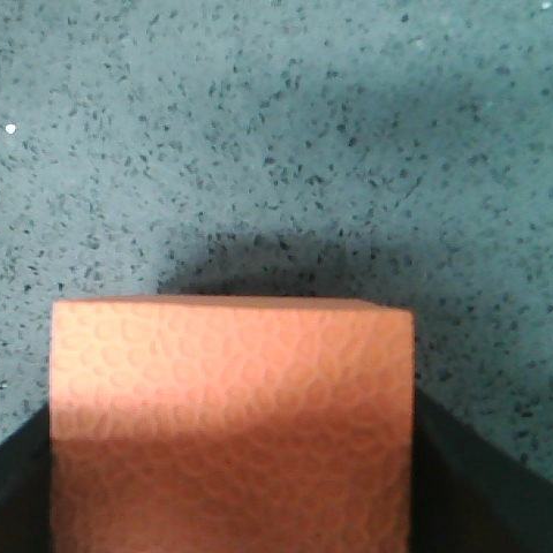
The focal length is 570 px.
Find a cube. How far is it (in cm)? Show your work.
Position in the image: (230, 421)
Edges: (50, 424), (413, 424)
Size in pixels = 413 − 50 = 363 px
Real size ≈ 5.8 cm
Distance = focal length × real size ÷ size in pixels = 570 × 5.8 ÷ 363 = 9.1 cm
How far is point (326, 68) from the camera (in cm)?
16.6
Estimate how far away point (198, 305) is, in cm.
9.0
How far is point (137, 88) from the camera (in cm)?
17.4
